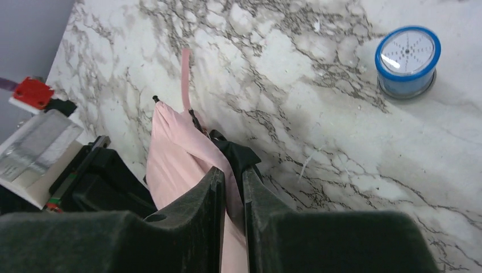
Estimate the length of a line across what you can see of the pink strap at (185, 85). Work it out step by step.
True span ≈ 7.6 cm
Edges: (185, 48), (186, 110)
Apparent span = √((186 - 185)² + (110 - 48)²) = 62 px
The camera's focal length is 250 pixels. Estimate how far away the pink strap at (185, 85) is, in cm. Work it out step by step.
Depth = focal length · true span / apparent span = 250 · 7.6 / 62 = 30.6 cm
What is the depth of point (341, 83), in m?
0.196
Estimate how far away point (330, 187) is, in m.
0.197
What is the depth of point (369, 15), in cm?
18.7
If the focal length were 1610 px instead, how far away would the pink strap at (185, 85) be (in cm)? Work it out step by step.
Depth = focal length · true span / apparent span = 1610 · 7.6 / 62 = 197.4 cm
